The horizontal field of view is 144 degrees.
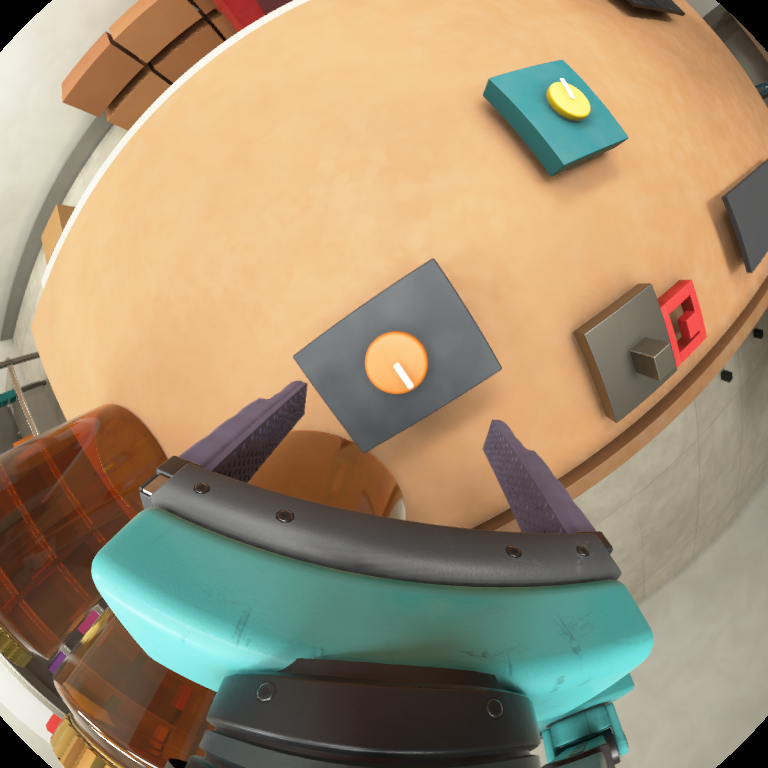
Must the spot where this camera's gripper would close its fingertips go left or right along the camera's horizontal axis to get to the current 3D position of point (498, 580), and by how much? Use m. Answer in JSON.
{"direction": "right", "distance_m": 0.017}

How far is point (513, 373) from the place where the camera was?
1.179 feet

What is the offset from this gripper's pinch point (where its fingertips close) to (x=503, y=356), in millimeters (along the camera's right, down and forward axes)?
(137, -57, 148)

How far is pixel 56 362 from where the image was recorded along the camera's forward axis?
421 mm

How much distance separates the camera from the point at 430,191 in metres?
0.311

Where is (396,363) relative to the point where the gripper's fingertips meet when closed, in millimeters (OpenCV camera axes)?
(1, -40, 55)

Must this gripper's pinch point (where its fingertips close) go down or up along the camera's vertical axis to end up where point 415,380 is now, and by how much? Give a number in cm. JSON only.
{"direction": "up", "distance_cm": 2.6}

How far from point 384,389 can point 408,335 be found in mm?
52

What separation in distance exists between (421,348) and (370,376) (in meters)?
0.051

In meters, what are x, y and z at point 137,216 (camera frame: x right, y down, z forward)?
(-0.407, -0.276, 0.334)

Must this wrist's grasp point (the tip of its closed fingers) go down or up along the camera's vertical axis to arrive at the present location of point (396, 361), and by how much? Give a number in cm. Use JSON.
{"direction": "up", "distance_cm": 4.2}

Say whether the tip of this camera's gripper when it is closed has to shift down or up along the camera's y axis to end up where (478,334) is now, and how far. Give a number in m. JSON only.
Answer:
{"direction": "up", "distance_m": 0.067}

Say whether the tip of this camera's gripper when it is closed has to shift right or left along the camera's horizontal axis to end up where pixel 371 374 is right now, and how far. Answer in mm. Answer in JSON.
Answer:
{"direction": "left", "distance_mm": 20}

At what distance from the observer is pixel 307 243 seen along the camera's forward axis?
33.8cm

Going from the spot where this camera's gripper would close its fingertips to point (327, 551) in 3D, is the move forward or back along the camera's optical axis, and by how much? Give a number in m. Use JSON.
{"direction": "back", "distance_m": 0.148}

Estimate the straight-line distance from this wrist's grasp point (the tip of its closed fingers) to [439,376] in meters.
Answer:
0.086

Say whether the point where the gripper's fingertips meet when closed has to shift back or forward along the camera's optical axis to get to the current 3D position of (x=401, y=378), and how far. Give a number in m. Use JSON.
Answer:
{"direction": "forward", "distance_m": 0.058}

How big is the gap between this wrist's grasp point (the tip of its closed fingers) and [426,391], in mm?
81

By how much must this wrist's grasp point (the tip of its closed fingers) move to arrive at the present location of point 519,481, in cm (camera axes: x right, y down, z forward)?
(5.9, 2.7, -6.7)

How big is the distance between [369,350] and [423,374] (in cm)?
5.2
